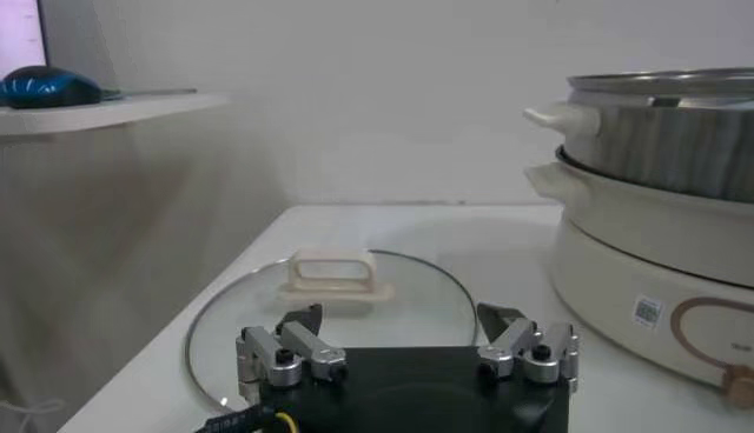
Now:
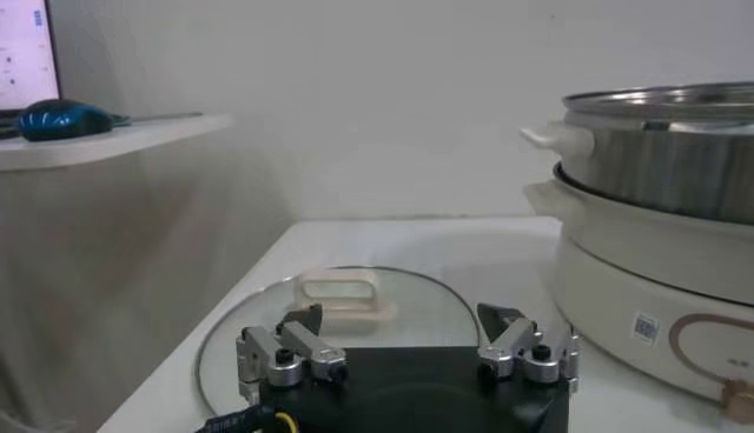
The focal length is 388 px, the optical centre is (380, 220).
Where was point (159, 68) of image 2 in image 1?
[153, 43]
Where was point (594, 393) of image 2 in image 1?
[595, 381]
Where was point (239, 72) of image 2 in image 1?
[236, 49]
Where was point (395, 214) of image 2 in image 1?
[392, 199]
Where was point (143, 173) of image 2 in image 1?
[135, 152]
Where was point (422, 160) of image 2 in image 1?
[421, 144]
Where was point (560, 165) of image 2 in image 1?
[562, 148]
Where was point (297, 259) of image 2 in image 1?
[292, 241]
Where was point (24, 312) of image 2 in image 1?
[13, 292]
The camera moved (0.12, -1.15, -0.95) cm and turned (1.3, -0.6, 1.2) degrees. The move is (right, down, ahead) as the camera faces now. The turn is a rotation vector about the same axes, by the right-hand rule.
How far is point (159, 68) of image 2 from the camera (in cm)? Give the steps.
Match in image 1: (153, 43)
Lens distortion: small
Without the rotation = (153, 43) rotated by (-1.3, 0.6, -1.2) degrees = (157, 59)
Disparity in y = 59 - 68 = -9 px, too small to triangulate
Depth ≈ 68.0 cm
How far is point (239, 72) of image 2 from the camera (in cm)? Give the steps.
Match in image 1: (236, 49)
Lens distortion: small
Without the rotation = (236, 49) rotated by (-1.3, 0.6, -1.2) degrees = (239, 63)
Disparity in y = 63 - 72 = -9 px, too small to triangulate
Depth ≈ 66.8 cm
